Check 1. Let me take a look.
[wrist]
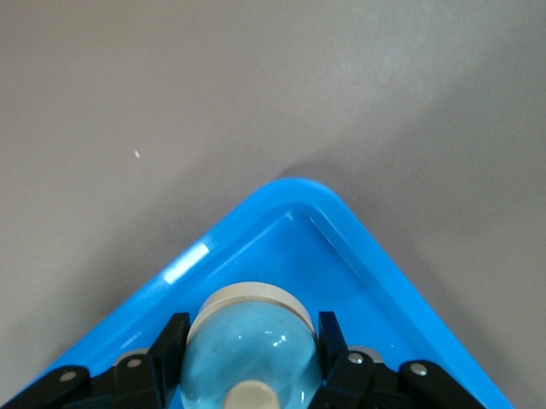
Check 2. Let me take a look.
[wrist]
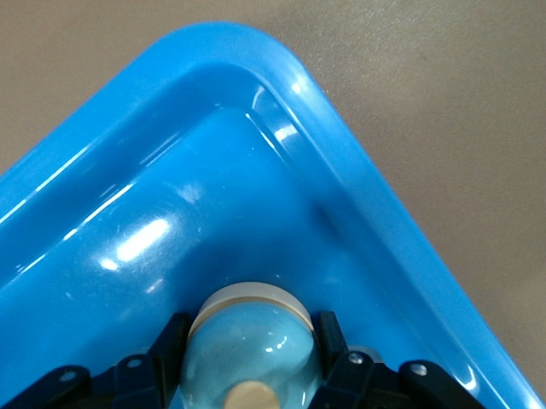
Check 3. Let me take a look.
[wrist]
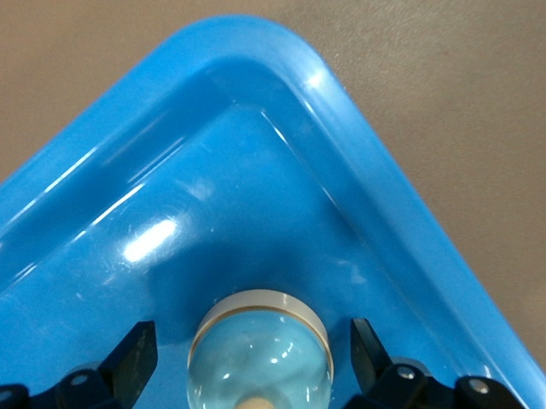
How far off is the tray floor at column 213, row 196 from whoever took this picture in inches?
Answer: 5.5 inches
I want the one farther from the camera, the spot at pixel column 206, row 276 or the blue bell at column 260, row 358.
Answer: the spot at pixel column 206, row 276
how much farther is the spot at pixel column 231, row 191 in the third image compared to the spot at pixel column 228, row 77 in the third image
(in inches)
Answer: 1.0 inches
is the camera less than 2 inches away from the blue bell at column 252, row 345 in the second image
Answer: no
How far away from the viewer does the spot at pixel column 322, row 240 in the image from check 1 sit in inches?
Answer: 8.7 inches
